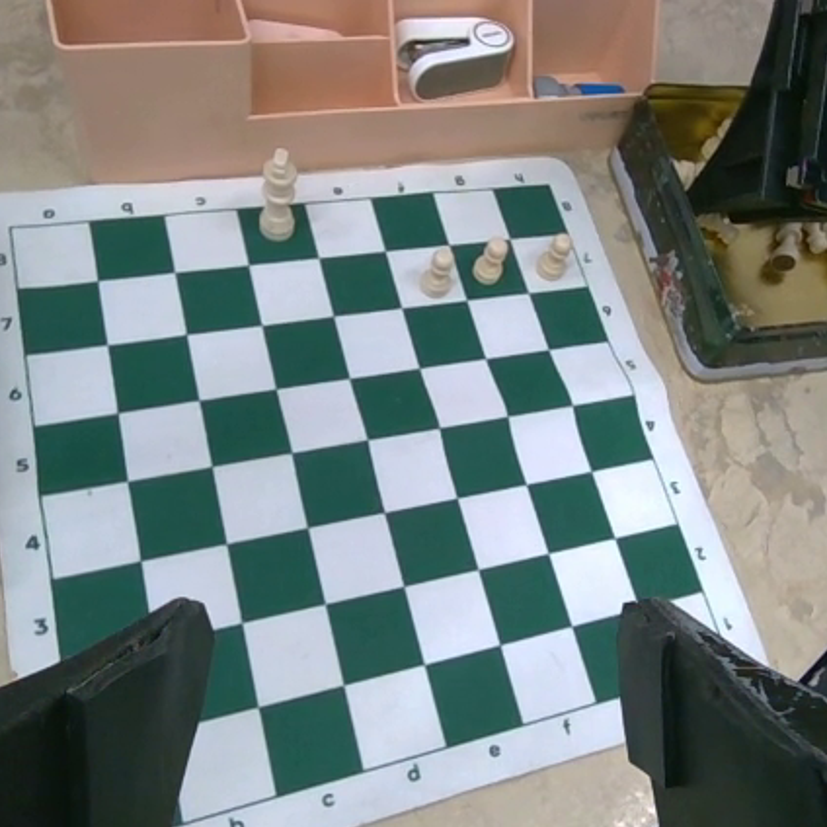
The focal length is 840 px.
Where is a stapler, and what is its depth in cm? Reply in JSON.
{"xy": [453, 47], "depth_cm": 46.3}
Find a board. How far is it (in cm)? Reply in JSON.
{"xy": [332, 453], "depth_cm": 40.4}
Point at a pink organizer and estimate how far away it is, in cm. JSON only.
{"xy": [196, 96], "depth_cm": 39.9}
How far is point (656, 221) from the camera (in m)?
0.478
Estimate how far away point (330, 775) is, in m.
0.349
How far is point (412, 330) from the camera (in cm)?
44.2
